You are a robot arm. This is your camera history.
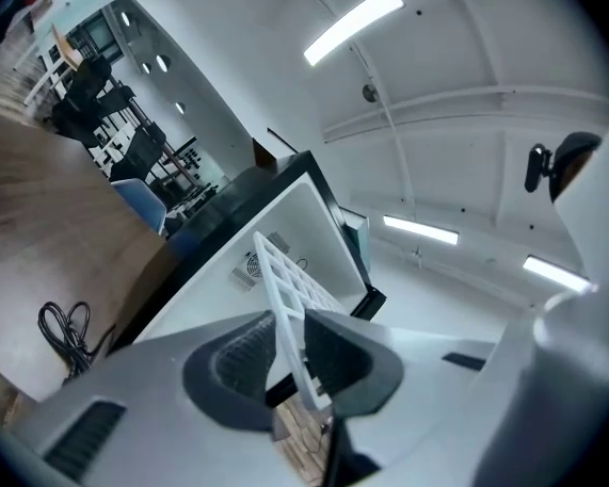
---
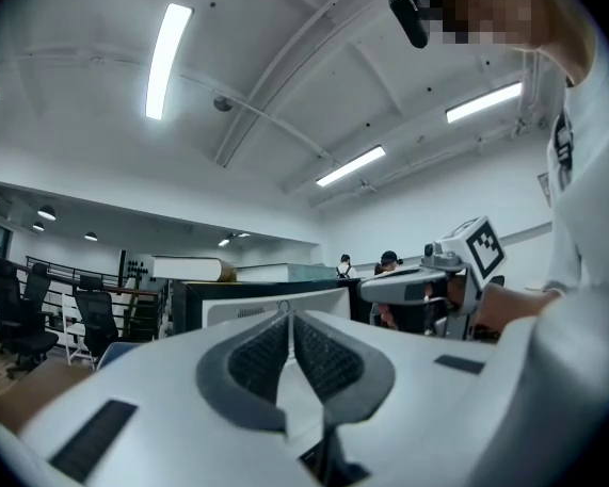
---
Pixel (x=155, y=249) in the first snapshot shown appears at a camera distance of 0.49 m.
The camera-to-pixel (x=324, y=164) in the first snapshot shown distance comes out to 2.98 m.
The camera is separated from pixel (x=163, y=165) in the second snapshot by 1.87 m.
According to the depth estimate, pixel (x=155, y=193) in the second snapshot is 1.81 m from the camera.
